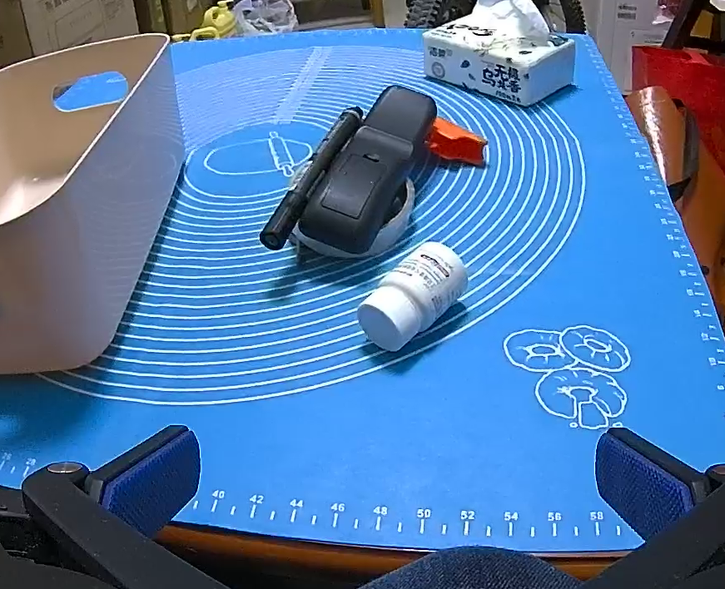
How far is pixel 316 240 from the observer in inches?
15.31

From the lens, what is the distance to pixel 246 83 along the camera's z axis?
670 mm

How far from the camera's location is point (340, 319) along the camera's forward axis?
369mm

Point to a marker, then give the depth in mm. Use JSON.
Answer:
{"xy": [311, 179], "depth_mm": 401}

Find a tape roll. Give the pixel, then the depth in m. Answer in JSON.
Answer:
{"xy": [403, 216], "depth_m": 0.413}

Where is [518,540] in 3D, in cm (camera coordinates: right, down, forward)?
(6.7, 10.8, 25.2)

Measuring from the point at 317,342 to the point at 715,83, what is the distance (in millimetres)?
1029

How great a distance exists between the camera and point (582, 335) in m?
0.340

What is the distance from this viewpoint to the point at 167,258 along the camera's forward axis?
1.422 feet

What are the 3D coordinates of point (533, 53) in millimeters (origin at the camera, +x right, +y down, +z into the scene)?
(158, -227, 539)

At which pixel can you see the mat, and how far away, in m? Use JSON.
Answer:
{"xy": [328, 438], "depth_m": 0.305}

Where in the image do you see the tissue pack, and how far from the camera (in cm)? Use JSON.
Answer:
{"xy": [499, 62], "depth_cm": 55.2}

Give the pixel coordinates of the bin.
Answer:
(20, 204)

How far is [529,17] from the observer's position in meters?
0.532

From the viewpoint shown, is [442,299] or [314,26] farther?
[314,26]

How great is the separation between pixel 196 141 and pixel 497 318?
360 mm

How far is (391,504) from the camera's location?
0.273 metres

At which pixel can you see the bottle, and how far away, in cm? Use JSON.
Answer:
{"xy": [415, 295], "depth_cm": 33.2}

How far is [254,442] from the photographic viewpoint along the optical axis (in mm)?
306

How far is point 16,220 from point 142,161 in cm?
14.2

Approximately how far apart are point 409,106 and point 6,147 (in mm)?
381

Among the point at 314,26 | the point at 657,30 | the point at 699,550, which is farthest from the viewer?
the point at 314,26

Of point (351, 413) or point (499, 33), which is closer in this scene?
point (351, 413)
